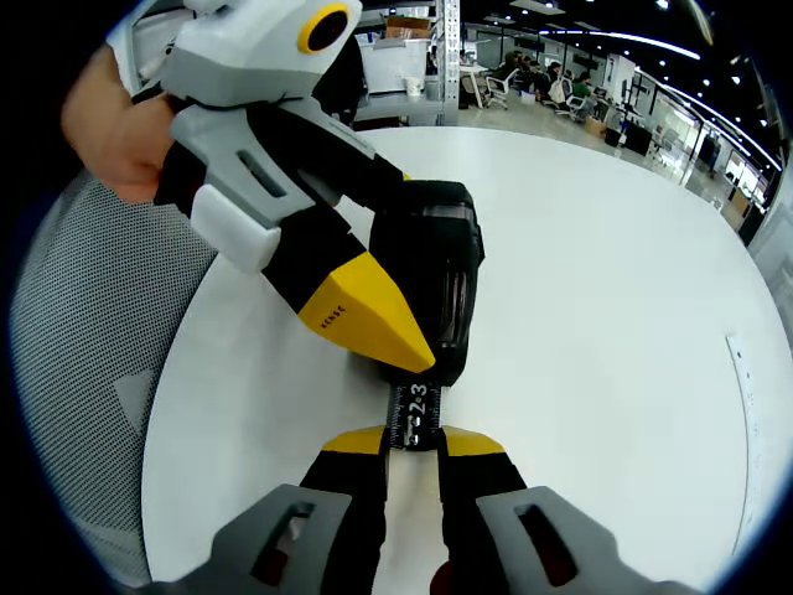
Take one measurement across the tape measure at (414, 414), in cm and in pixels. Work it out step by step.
Physical size: about 2.3 cm
Edge pixels: (389, 413), (439, 416)
Size in the image = sqrt((439 - 389)^2 + (416 - 413)^2) = 50 px
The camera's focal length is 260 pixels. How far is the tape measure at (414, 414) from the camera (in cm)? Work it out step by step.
Depth = focal length * physical size / size in the image = 260 * 2.3 / 50 = 12.0 cm
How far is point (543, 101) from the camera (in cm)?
342.2
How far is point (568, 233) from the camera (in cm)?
21.0
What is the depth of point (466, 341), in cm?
10.9
